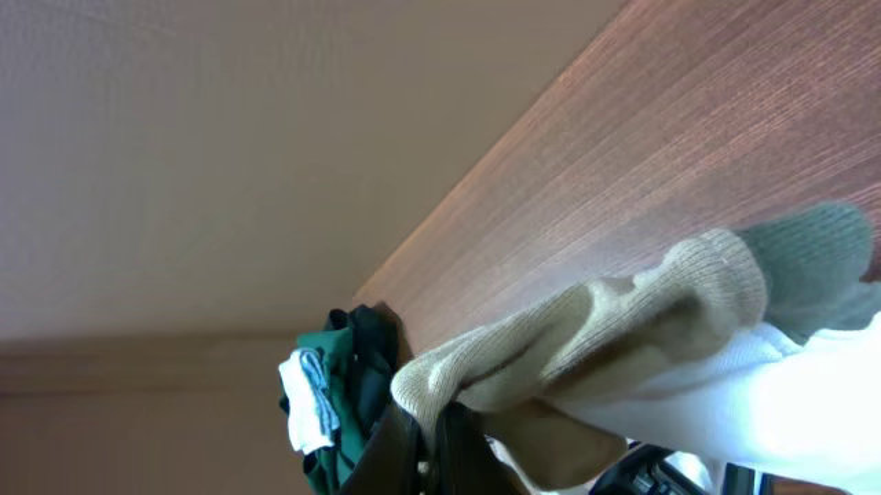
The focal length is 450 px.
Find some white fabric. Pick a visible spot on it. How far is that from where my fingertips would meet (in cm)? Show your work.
Where the fingertips would meet: at (435, 410), depth ~ 9.5 cm
White fabric: at (313, 425), depth ~ 62.9 cm
Forward = object depth - fingertip depth = 62.9 - 9.5 = 53.4 cm
Right of the fingertips ~ -17.4 cm
Down from the fingertips ~ 21.9 cm
Distance = sqrt(forward**2 + right**2 + down**2) = sqrt(53.4**2 + (-17.4)**2 + 21.9**2) = 60.3 cm
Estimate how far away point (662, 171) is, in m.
0.341
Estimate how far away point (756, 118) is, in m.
0.287
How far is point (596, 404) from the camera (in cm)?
13.3
